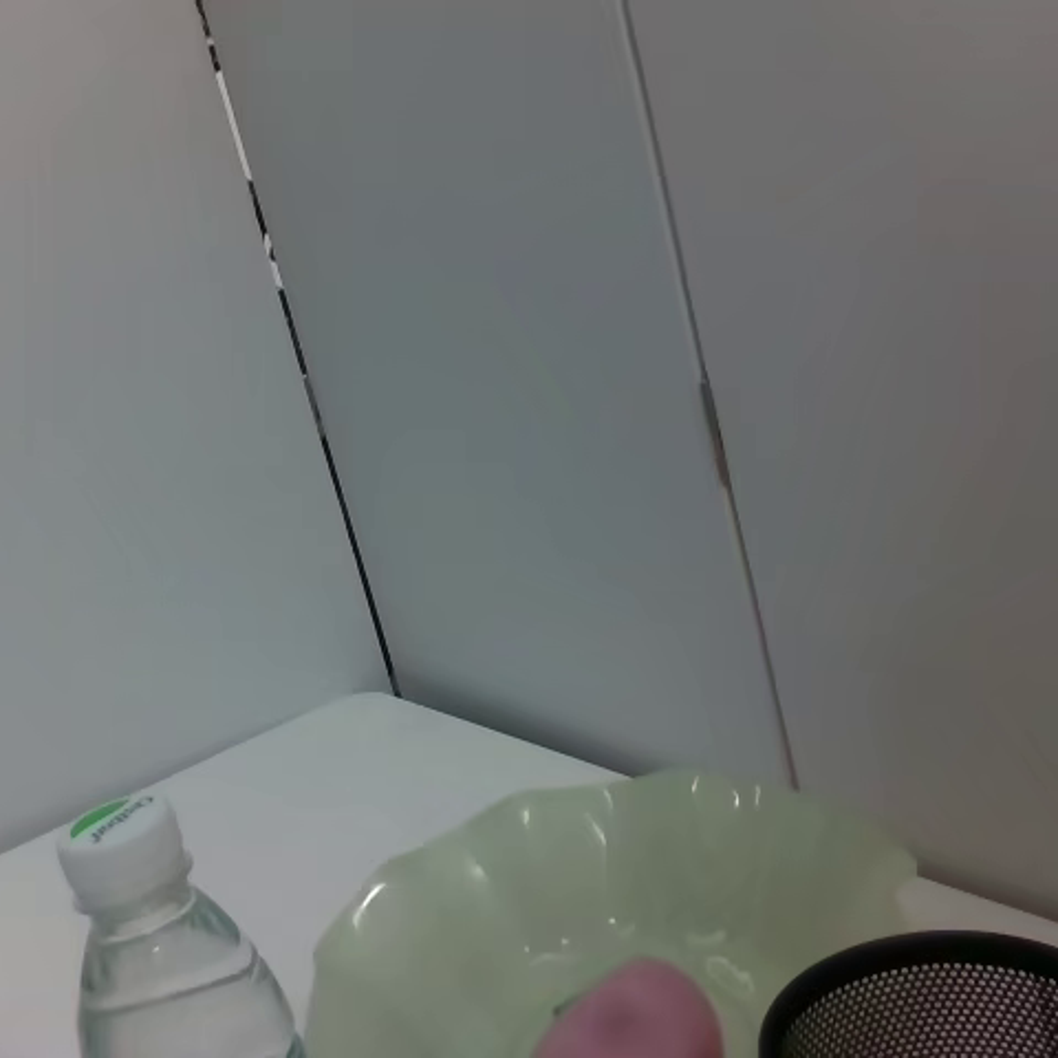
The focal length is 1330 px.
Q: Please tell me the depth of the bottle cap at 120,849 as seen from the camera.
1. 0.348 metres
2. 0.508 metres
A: 1
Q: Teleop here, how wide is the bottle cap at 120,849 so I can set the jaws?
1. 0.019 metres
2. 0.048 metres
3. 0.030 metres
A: 3
